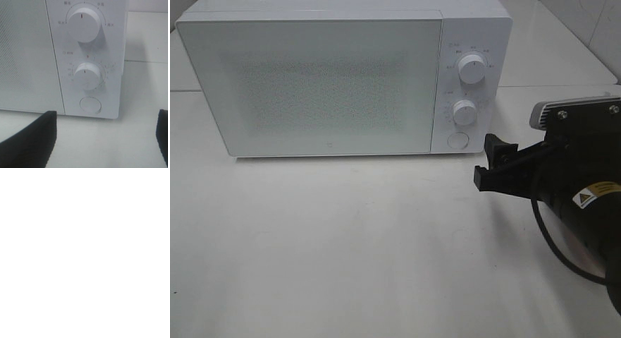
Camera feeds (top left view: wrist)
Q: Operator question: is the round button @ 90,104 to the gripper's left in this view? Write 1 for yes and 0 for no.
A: 1
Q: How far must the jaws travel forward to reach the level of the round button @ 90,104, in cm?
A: About 15.0 centimetres along the axis.
